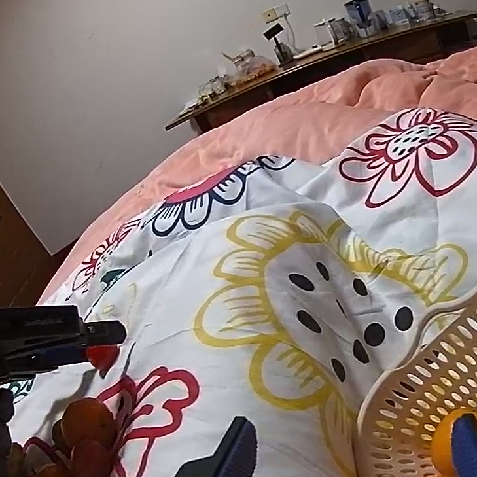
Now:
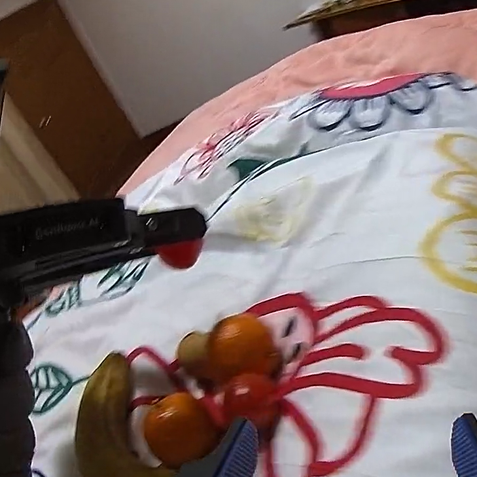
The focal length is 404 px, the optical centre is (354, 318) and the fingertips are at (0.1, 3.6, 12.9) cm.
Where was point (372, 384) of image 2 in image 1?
[152, 429]
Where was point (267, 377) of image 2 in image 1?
[101, 442]
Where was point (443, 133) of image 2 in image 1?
[237, 219]
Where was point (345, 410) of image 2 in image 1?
[137, 452]
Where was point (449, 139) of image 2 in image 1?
[238, 223]
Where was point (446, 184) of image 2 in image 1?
[224, 263]
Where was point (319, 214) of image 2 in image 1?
[143, 312]
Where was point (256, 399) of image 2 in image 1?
[89, 457]
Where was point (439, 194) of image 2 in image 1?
[217, 273]
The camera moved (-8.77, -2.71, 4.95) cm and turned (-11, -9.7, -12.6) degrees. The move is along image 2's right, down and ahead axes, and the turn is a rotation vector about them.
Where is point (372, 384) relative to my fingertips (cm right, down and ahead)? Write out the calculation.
Same point in image 1: (152, 429)
Lens distortion: too large to triangulate
Estimated depth ≈ 16.3 cm
Right of the camera = (x - centre x) * depth / focal length = (372 - 354) * 16.3 / 404 = 0.7 cm
Down from the camera = (y - centre y) * depth / focal length = (384 - 318) * 16.3 / 404 = 2.7 cm
Offset = (right, down, depth) - fingertips = (0.7, 2.7, 16.3) - (0.1, 3.6, 12.9) = (0.6, -0.9, 3.4) cm
Between the fingers? no
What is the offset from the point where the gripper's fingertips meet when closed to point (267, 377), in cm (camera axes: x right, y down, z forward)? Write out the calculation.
Same point in image 1: (101, 442)
Lens distortion: too large to triangulate
Estimated depth ≈ 20.4 cm
Right of the camera ≈ -4.5 cm
Down from the camera ≈ 3.1 cm
Offset = (right, down, depth) - fingertips = (-4.5, 3.1, 20.4) - (0.1, 3.6, 12.9) = (-4.6, -0.5, 7.5) cm
Between the fingers? no
